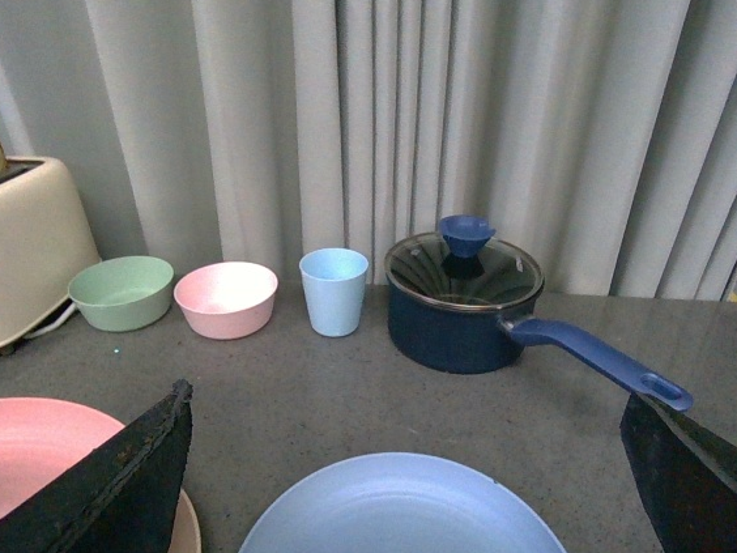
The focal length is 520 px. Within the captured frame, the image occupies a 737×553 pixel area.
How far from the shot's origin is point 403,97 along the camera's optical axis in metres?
0.57

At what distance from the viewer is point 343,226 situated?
0.66 m

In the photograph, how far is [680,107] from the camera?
56.8cm

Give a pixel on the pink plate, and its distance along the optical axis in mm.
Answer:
(7, 467), 395 mm

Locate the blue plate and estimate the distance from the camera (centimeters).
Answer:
(399,534), 37.0 centimeters

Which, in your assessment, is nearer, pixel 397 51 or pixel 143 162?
pixel 397 51

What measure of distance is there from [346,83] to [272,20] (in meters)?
0.10

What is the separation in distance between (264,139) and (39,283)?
0.30 m

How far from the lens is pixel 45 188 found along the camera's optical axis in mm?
576

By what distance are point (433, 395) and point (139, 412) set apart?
0.919ft

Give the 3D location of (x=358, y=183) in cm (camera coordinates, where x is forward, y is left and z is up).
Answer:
(62.1, 1.2, 11.0)

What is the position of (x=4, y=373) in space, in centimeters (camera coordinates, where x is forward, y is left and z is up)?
(52.5, 37.6, -10.0)

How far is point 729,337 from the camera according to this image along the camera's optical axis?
2.000ft

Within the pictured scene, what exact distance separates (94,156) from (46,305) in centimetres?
20.0

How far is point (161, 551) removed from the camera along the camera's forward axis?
0.281 feet

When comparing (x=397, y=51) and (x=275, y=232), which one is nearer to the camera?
(x=397, y=51)

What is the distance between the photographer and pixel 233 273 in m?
0.65

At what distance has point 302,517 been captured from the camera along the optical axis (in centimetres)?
36.5

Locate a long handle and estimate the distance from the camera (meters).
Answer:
(601,357), 0.414 meters

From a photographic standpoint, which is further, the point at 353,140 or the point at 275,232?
the point at 275,232
